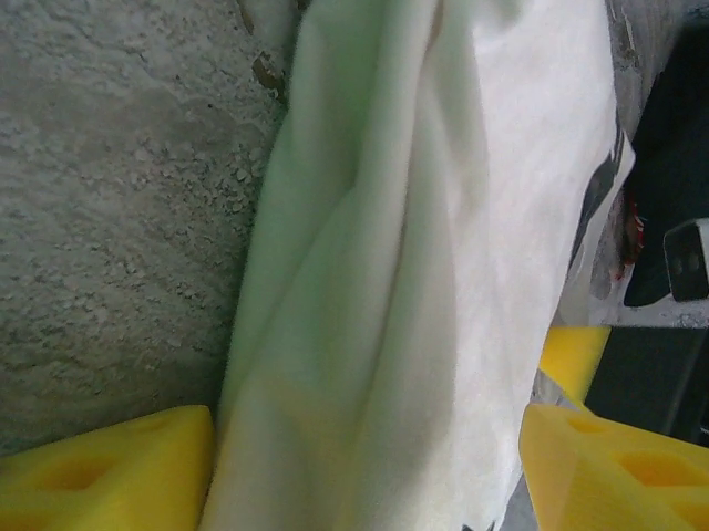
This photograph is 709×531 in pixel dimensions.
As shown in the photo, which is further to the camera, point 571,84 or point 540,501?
point 571,84

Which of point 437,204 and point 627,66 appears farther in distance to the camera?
point 627,66

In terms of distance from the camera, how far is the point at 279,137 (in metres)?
0.091

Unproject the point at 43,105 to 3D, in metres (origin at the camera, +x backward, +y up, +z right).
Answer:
(-0.061, 0.023, -0.045)

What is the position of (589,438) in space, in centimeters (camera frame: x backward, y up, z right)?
(-7.4, -3.0, 3.9)

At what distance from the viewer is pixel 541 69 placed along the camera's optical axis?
0.351 feet

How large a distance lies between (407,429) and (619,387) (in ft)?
0.490

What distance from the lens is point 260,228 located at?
0.292 ft

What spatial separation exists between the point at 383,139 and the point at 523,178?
6.5 cm

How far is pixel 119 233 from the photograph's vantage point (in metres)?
0.073

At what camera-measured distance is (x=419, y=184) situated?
0.237 feet

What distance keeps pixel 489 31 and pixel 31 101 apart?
79 millimetres

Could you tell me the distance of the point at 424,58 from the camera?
0.074 m

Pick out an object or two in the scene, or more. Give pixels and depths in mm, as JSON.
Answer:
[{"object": "off-white shirt", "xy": [443, 254], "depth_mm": 75}]

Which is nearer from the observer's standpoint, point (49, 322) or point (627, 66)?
point (49, 322)

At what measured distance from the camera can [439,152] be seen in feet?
0.244

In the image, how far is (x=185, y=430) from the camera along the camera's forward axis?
8.1cm

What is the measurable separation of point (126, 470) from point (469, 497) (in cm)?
9.8
